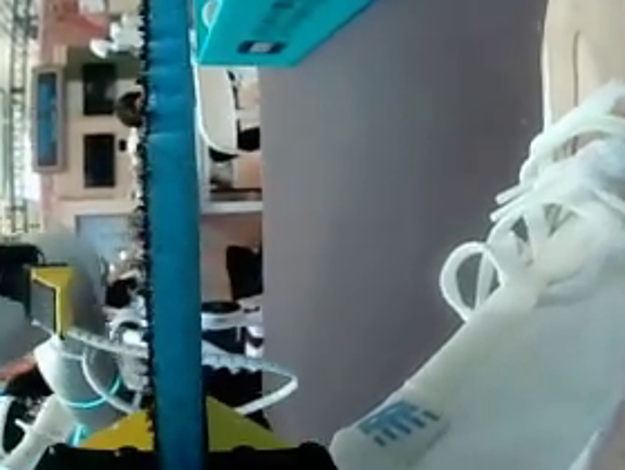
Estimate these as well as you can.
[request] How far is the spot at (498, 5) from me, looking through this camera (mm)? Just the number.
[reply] 256
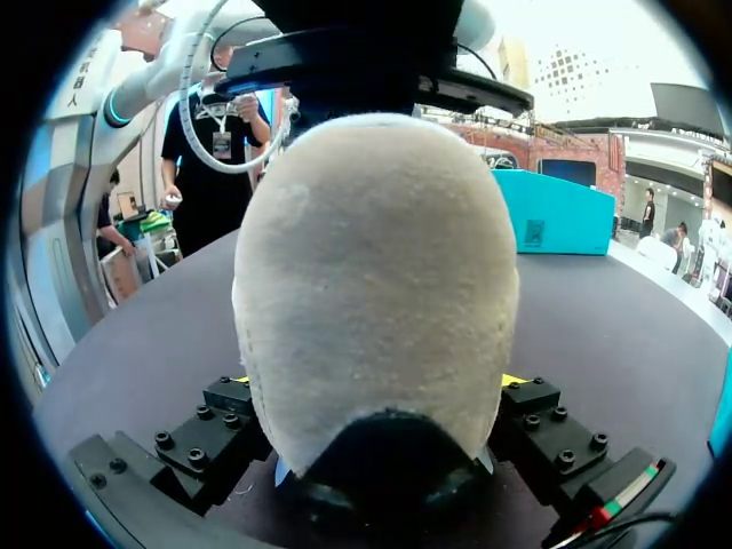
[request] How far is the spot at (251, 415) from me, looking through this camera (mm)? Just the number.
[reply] 60
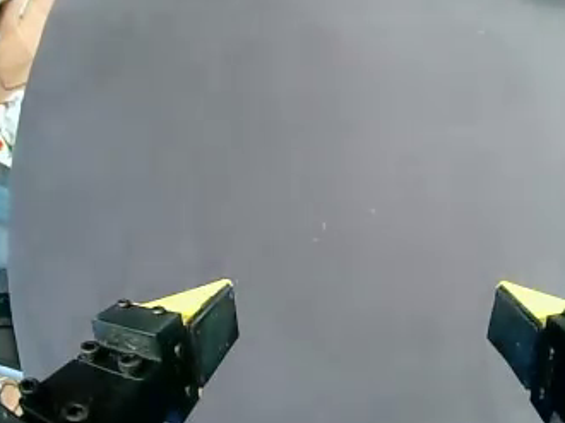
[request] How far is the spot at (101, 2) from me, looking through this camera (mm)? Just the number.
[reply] 366
